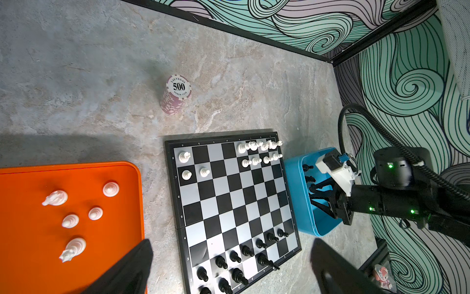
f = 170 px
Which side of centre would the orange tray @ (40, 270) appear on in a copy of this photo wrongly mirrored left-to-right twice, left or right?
Left
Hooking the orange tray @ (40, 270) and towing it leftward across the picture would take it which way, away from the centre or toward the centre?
Away from the centre
